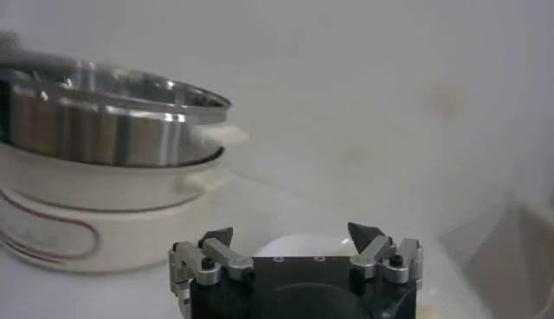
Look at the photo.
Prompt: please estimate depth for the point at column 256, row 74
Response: ~70.3 cm.

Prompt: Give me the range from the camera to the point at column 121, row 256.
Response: ~34.5 cm.

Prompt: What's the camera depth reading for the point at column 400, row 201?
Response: ~70.6 cm.

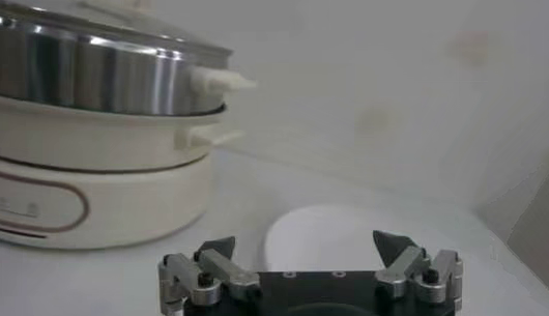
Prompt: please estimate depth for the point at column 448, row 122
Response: ~69.3 cm.

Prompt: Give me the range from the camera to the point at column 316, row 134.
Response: ~74.1 cm.

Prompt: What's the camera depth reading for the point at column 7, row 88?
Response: ~28.6 cm.

